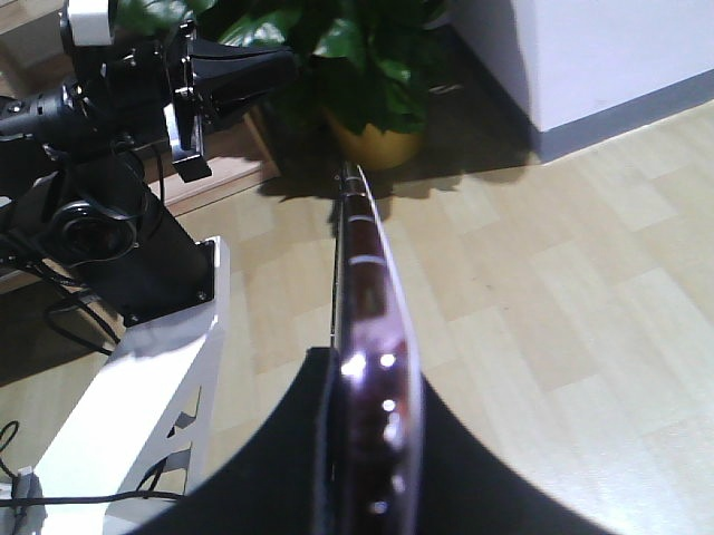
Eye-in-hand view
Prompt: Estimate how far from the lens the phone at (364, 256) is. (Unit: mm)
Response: The phone at (364, 256) sits about 108 mm away.

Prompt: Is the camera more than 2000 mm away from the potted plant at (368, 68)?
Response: No

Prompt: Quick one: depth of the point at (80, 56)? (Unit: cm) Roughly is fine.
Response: The point at (80, 56) sits about 36 cm away.

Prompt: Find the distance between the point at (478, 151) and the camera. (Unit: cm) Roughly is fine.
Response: I'd estimate 172 cm.

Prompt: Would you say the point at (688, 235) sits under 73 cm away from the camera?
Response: No

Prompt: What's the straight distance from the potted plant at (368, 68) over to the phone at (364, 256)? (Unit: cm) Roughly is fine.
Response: Straight line: 126 cm.

